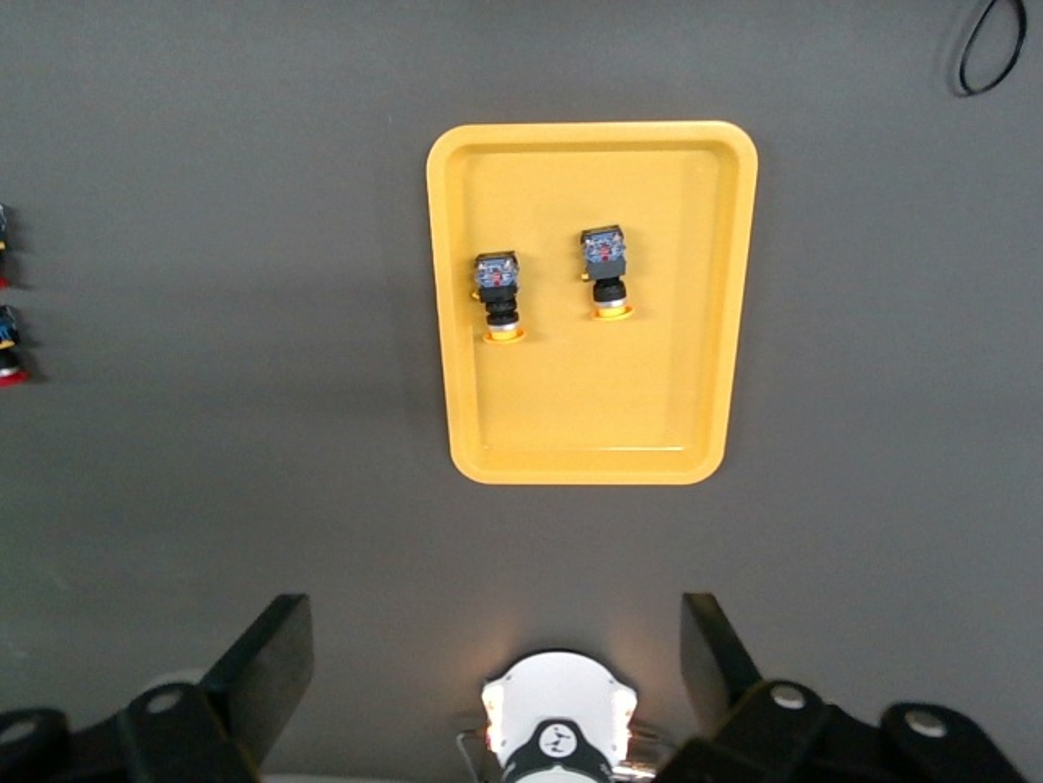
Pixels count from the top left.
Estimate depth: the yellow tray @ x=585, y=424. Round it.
Approx. 25 in
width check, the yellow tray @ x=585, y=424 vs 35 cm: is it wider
No
